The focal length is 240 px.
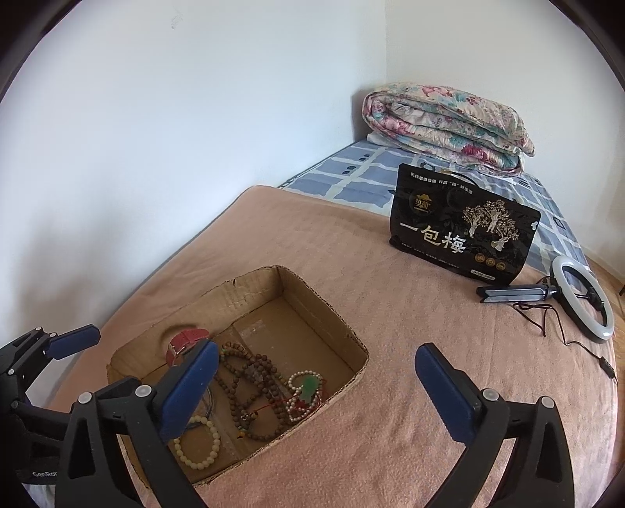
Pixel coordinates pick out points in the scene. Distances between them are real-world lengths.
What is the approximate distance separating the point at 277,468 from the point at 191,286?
29.1 centimetres

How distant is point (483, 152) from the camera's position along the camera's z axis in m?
0.70

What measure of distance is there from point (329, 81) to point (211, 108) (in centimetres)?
49.1

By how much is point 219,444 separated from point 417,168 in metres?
0.42

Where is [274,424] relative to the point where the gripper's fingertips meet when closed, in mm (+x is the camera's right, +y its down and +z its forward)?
(-42, 120, 78)

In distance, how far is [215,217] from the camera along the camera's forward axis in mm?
485

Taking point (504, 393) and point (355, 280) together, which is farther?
point (355, 280)

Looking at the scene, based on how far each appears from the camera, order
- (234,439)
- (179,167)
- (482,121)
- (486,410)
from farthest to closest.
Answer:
(482,121)
(179,167)
(234,439)
(486,410)

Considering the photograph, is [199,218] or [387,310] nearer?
[387,310]

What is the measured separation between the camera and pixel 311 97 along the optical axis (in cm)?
59.6

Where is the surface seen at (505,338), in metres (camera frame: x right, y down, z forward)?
(0.278, 0.098, 0.259)

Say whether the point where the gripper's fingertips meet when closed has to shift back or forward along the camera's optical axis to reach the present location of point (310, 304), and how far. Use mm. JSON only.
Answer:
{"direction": "forward", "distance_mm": 144}

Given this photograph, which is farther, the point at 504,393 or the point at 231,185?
the point at 231,185

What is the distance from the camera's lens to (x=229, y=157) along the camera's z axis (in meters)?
0.45

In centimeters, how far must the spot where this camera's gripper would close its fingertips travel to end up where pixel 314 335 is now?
15.9

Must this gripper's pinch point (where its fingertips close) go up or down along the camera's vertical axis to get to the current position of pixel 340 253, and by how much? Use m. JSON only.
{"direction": "up", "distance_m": 0.067}

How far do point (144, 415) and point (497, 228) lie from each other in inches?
16.05

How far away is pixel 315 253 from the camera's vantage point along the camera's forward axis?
39.6 centimetres

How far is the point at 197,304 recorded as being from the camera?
0.837ft

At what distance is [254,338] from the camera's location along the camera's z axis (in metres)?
0.28

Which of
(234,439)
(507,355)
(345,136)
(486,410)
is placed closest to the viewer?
(486,410)

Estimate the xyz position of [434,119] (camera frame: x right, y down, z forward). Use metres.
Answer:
(0.472, -0.598, 0.720)

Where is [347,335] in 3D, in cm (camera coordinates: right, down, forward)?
(3.2, 6.2, 22.8)

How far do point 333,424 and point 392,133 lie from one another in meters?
1.00

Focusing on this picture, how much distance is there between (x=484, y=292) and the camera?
0.972ft

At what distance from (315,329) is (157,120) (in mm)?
417

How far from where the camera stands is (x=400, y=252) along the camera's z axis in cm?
39.4
